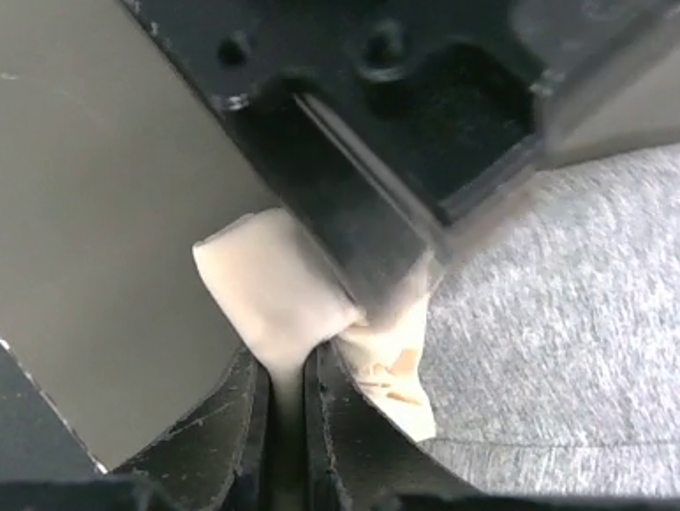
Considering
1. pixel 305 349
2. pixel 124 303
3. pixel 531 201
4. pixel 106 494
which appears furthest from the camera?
pixel 531 201

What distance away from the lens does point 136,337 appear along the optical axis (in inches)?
5.89

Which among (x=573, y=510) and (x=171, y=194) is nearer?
(x=573, y=510)

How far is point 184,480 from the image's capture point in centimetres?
7.3

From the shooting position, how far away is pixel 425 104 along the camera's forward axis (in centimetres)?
5.1

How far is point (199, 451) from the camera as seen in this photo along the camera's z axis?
3.28 inches

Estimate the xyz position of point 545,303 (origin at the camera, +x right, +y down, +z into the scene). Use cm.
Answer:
(4.8, 1.1, 16.4)

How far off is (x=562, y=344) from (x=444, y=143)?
12.7 centimetres

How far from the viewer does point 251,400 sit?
4.05 inches

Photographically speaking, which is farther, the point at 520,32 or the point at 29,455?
the point at 29,455

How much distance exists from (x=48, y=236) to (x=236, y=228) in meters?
0.042

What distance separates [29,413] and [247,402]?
0.071 m

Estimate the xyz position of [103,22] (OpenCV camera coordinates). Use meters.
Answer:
(-0.050, -0.049, 0.144)

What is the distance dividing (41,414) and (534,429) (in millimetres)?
113

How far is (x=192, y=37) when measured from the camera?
0.198 feet

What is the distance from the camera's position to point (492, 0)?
0.048 m

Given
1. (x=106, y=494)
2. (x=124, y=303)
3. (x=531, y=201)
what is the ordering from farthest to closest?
(x=531, y=201)
(x=124, y=303)
(x=106, y=494)

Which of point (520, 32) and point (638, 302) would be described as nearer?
point (520, 32)

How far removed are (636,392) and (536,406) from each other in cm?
2.5

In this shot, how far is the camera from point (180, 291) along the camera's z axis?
152mm

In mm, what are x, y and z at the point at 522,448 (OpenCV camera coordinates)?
(43, 46, 165)

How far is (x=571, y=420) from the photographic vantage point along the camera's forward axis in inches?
6.51

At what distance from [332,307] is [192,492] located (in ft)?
0.218
